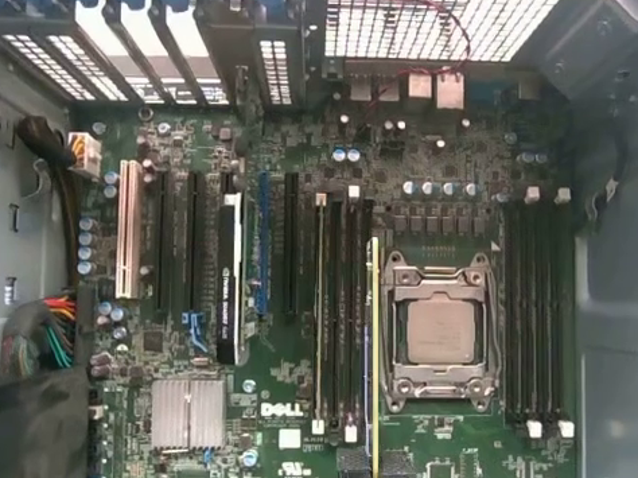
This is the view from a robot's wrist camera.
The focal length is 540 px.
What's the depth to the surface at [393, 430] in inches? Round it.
roughly 13 inches
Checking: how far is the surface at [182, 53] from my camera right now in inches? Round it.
roughly 11 inches
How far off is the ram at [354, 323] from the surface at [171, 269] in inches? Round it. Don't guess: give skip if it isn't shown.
roughly 5 inches
